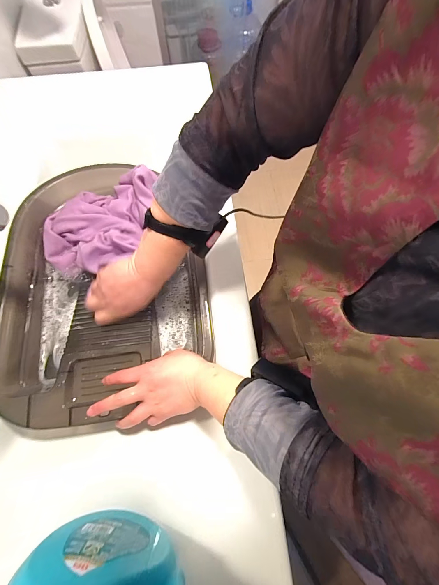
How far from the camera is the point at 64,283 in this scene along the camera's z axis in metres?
0.499

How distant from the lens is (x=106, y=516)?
0.997 ft

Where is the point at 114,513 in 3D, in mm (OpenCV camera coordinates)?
(-124, 262, 310)

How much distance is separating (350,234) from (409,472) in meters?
0.138

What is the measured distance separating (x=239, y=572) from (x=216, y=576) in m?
0.028

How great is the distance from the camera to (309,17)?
16.2 cm

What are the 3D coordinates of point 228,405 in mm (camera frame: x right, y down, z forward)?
(10, 125, 290)

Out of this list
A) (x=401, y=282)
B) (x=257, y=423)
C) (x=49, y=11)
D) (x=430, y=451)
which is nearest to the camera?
(x=430, y=451)

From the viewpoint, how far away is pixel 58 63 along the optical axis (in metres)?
0.762

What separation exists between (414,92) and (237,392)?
0.907 feet

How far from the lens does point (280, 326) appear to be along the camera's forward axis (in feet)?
1.113

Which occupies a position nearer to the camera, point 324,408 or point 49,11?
point 324,408

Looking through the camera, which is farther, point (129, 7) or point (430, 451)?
point (129, 7)

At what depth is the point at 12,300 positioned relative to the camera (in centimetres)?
42.7

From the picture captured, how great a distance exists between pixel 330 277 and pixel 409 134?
9.9 centimetres

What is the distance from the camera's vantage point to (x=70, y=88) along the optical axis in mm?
654

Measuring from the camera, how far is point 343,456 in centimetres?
20.9

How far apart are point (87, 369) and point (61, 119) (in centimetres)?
70.3

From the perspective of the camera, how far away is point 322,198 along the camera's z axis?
0.177 meters

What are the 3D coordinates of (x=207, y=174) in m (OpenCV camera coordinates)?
(-0.013, -0.124, 0.275)

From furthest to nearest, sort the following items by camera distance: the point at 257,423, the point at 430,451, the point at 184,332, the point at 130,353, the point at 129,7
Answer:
the point at 129,7, the point at 184,332, the point at 130,353, the point at 257,423, the point at 430,451

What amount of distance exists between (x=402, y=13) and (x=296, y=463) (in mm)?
288

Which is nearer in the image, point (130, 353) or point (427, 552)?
point (427, 552)
